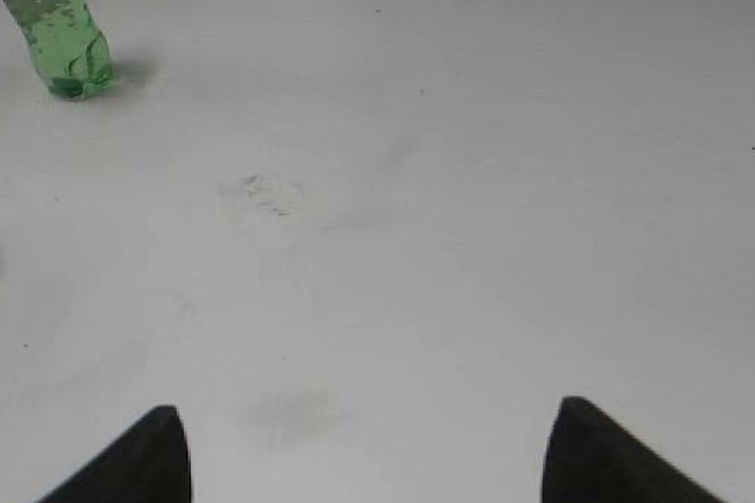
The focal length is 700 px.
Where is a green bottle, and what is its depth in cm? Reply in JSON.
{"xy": [70, 56], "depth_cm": 55.2}
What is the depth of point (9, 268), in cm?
45.9
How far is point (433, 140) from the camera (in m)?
0.51
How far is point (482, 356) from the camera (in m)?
0.39
